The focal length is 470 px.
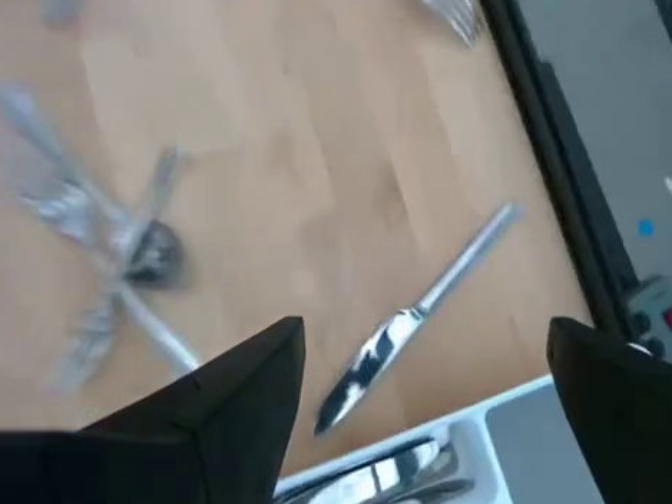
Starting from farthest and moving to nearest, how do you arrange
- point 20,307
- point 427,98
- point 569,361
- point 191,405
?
point 427,98 > point 20,307 > point 569,361 > point 191,405

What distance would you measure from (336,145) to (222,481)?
0.976ft

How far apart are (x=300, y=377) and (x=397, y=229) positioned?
241 mm

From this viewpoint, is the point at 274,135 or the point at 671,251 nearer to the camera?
the point at 274,135

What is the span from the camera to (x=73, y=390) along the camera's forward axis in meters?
0.305

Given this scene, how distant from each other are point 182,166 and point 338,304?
144 millimetres

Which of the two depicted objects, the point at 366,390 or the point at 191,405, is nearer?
the point at 191,405

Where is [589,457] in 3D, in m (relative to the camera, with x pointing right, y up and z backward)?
(0.049, -0.040, -0.085)

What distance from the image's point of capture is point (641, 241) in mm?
1288

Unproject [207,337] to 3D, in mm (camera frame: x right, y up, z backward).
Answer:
(-84, -56, -316)

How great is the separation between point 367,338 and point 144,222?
0.169 m

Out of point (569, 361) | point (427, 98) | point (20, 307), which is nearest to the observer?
point (569, 361)

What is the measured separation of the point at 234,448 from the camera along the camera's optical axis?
70mm

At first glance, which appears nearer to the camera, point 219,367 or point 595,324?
point 219,367

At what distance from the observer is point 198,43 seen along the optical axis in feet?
1.144

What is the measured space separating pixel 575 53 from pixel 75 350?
1.564 meters

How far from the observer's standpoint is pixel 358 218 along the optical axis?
335 mm

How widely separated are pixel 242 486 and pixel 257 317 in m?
0.249

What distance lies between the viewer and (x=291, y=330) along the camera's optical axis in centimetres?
9.7

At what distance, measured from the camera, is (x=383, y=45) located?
14.11 inches

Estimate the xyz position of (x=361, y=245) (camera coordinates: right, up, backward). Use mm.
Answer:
(19, 5, -332)

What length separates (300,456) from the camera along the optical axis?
1.004 feet

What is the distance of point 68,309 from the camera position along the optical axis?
1.027ft
